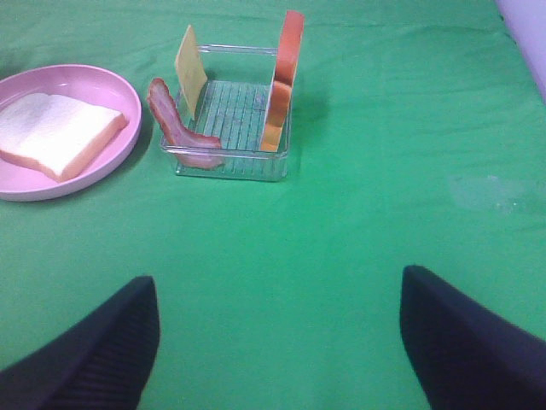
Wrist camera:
How far is the surface at (x=515, y=381) from where the picture was taken?
Answer:
7.5 centimetres
the surface at (x=294, y=135) further from lens than the surface at (x=327, y=284)
Yes or no?
Answer:
yes
In this picture, how far from the camera is the surface at (x=57, y=218)?
Answer:
42.7 centimetres
Camera-to-surface at (x=316, y=292) range?
Answer:
38.1 centimetres
what depth is the surface at (x=343, y=214) at
Answer:
43.7 centimetres
What's the distance to the surface at (x=347, y=155) from the camera position?
Answer:
49.2 centimetres
How far would I have to move to get from the surface at (x=316, y=292) to the surface at (x=515, y=381) in a straight line?
Answer:
31.1 centimetres
